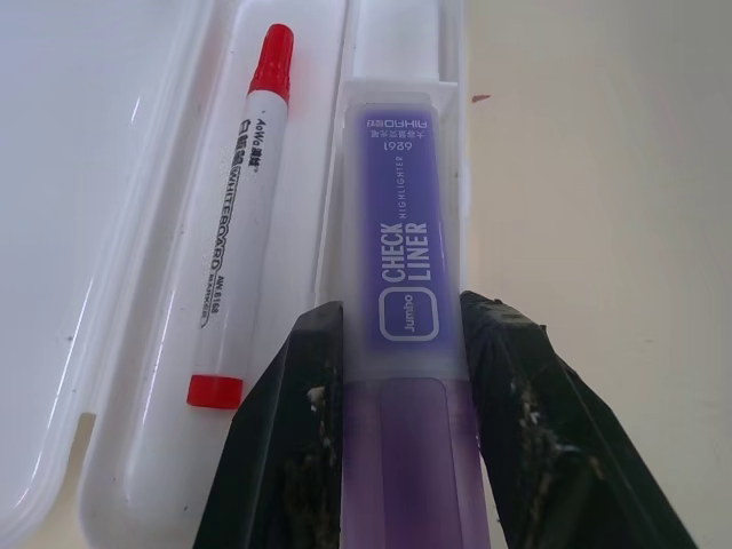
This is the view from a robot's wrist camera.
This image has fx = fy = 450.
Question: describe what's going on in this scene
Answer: a dark gripper is holding a purple highlighter over a white plastic case with compartments. a white whiteboard marker with a red cap lies in the case to the left. the case sits on a plain, pale surface.

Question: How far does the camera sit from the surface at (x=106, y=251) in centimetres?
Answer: Approx. 12.5 cm.

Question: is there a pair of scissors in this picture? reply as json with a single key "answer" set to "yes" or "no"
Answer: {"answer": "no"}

